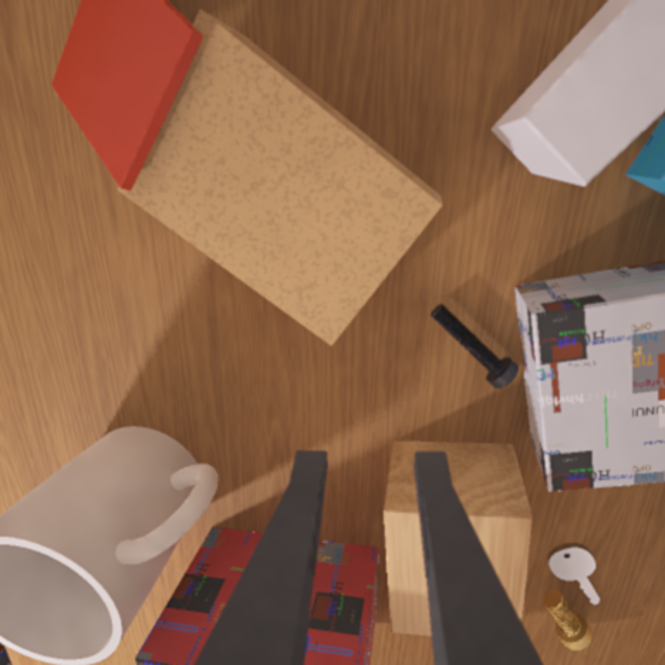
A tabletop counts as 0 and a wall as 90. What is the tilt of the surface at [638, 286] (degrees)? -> 90°.
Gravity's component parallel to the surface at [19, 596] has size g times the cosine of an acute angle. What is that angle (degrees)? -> 2°.
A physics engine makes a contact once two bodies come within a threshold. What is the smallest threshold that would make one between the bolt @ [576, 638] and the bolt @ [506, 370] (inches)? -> 6 inches.
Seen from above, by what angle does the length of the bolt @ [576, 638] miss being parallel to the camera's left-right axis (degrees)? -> 55°.
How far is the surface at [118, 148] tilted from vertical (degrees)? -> 57°.
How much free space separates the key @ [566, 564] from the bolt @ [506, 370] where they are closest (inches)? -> 4 inches.
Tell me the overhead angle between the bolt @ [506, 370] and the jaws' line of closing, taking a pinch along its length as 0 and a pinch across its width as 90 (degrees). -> 42°.
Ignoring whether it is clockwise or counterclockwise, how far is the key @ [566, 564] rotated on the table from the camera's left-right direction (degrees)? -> 56°.
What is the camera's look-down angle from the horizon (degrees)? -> 65°.
